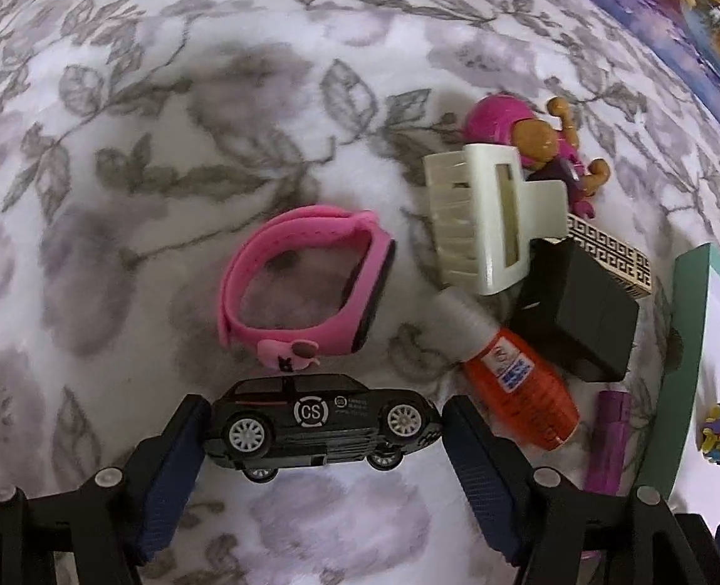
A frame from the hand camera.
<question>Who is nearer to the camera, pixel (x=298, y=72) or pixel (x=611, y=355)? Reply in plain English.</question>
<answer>Pixel (x=611, y=355) is closest.</answer>
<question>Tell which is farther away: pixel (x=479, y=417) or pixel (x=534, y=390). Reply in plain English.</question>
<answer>Probably pixel (x=534, y=390).</answer>
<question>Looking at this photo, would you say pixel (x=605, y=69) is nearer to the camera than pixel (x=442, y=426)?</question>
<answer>No.</answer>
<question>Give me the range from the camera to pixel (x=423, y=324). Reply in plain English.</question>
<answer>Depth: 14.6 centimetres.</answer>
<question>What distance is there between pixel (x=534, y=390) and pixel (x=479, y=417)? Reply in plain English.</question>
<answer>I'd say 4.1 centimetres.</answer>
